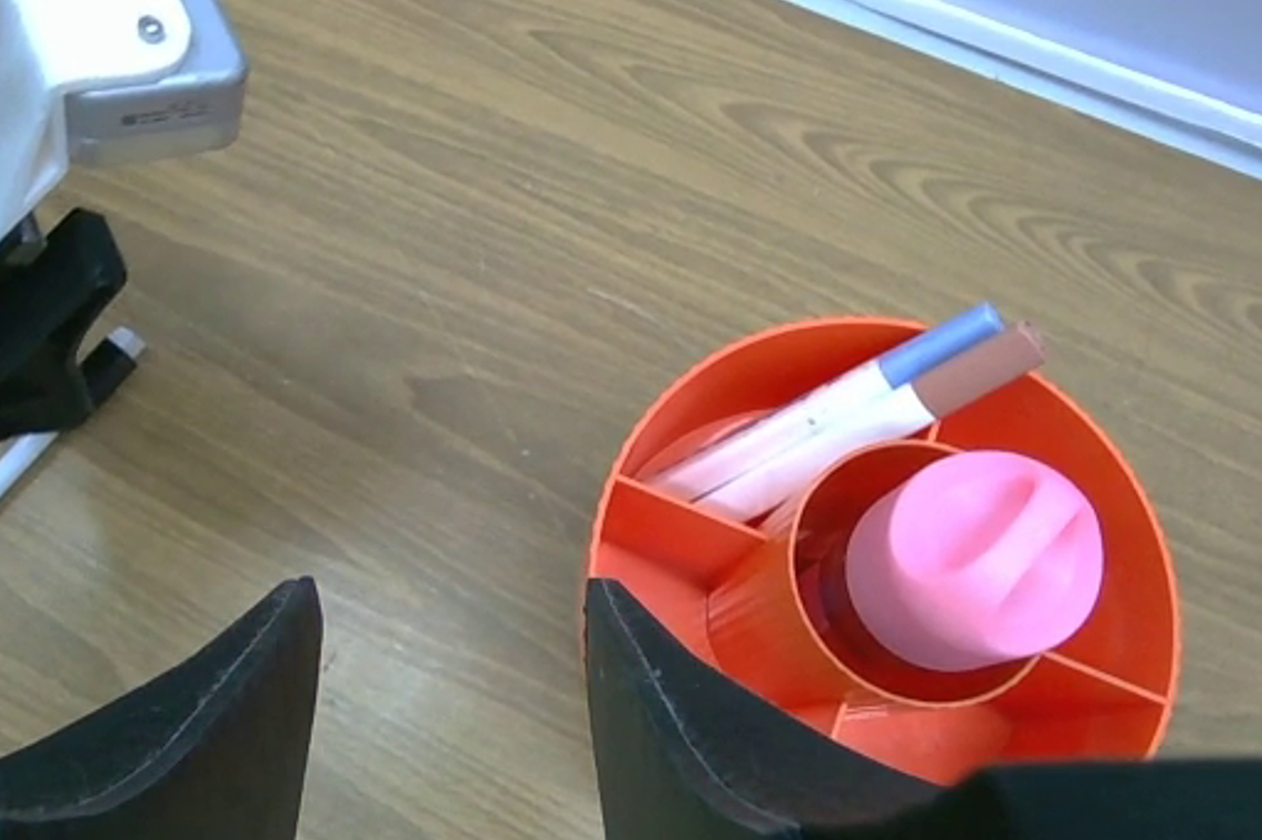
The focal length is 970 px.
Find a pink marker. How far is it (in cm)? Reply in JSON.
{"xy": [976, 549], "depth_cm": 18.4}
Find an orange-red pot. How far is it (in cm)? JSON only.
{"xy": [766, 606], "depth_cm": 24.4}
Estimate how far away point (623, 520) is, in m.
0.279
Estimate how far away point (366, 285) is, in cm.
38.9
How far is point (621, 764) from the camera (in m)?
0.106
